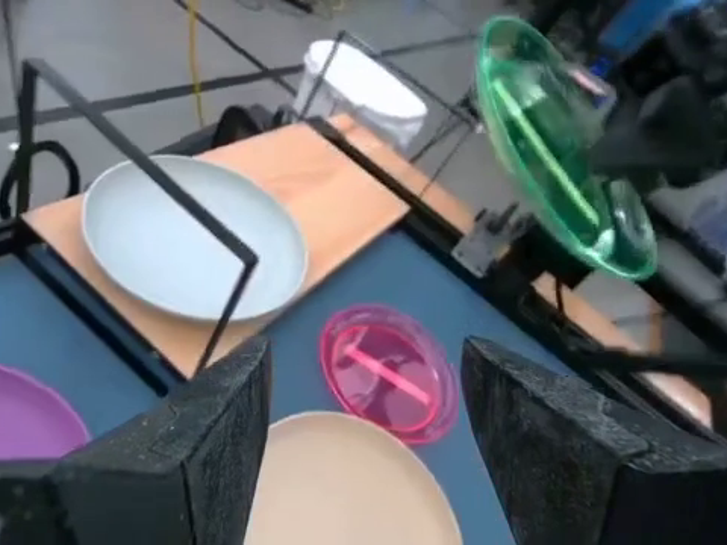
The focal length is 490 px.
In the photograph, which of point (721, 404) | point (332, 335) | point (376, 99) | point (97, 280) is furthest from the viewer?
point (376, 99)

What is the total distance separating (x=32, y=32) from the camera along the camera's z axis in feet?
6.49

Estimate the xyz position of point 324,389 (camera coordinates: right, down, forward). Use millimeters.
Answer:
(-36, 109, 455)

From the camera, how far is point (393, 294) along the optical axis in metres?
0.59

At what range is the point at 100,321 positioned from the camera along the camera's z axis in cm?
39.3

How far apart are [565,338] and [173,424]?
667 millimetres

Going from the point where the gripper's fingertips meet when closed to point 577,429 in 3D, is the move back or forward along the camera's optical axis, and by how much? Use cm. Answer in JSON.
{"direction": "back", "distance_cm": 4.0}

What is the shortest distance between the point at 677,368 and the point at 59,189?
1550 mm

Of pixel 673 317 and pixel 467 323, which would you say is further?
pixel 673 317

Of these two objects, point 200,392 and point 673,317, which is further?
point 673,317

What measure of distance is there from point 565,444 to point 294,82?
2920 mm

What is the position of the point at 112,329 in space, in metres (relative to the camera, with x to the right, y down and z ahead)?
(-0.209, 0.047, 0.394)

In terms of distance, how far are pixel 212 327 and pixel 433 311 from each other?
30.3cm

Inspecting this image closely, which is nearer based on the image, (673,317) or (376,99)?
(673,317)

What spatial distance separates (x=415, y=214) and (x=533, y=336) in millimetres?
232

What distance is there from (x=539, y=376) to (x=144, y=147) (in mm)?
2016

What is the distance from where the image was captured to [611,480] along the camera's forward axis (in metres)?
0.06

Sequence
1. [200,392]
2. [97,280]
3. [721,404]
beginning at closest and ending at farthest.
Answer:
[200,392] → [97,280] → [721,404]

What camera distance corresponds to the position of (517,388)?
86 mm

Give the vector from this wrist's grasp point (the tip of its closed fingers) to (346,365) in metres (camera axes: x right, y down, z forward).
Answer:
(-0.020, 0.072, 0.375)

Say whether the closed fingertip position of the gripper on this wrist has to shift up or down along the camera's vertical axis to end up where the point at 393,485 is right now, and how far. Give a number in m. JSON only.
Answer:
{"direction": "down", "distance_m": 0.155}

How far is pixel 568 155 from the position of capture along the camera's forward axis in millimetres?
317

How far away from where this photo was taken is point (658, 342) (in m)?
0.79

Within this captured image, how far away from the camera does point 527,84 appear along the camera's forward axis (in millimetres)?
303

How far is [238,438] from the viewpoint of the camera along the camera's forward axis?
0.254 feet

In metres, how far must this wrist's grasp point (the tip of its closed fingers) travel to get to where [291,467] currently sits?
0.30

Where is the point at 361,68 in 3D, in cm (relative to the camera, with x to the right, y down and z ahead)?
(-1.0, -68.4, 165.3)
